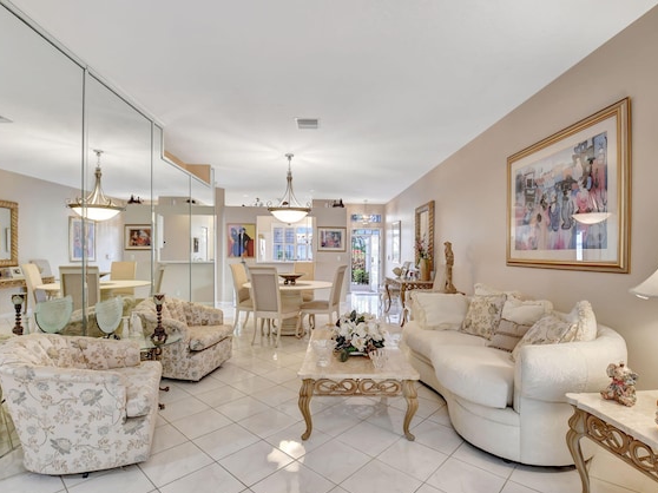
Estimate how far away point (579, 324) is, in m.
2.03
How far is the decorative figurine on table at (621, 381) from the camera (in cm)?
151.4
